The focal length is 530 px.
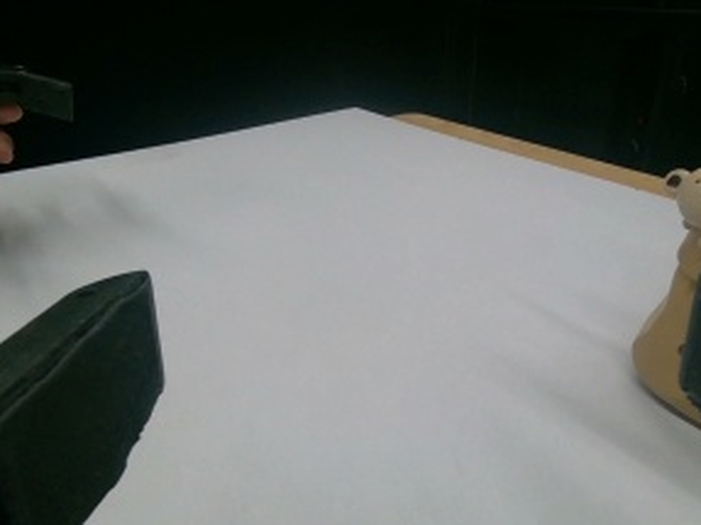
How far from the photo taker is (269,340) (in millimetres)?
272

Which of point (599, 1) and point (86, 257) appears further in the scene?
point (599, 1)

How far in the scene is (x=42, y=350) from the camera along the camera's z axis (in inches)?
2.59

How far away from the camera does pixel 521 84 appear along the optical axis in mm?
1496

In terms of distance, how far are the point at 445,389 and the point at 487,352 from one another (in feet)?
0.11

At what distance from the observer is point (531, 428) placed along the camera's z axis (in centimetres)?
21.2

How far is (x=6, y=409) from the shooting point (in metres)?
0.06

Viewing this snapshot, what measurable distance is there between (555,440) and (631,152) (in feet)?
5.36

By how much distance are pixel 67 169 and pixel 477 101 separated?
1.25 meters

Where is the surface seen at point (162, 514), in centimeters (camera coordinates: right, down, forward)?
(-6.5, 8.7, 18.7)

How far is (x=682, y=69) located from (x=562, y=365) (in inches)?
59.44

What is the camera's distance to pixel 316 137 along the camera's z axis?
586mm

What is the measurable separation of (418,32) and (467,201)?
3.935 feet

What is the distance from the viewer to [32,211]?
431mm

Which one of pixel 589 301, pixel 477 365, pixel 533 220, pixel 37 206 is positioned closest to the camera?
pixel 477 365

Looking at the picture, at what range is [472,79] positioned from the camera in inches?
58.70

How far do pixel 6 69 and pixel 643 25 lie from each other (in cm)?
113.6

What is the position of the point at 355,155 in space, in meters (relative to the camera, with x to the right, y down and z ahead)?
(0.006, -0.108, 0.531)

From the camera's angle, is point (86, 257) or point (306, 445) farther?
point (86, 257)

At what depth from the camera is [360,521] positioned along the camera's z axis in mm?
181

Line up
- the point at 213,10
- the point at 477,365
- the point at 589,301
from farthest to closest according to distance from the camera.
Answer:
the point at 213,10 > the point at 589,301 > the point at 477,365

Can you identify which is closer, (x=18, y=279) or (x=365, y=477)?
(x=365, y=477)

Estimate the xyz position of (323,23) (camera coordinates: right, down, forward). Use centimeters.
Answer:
(-6.2, -55.9, 122.7)
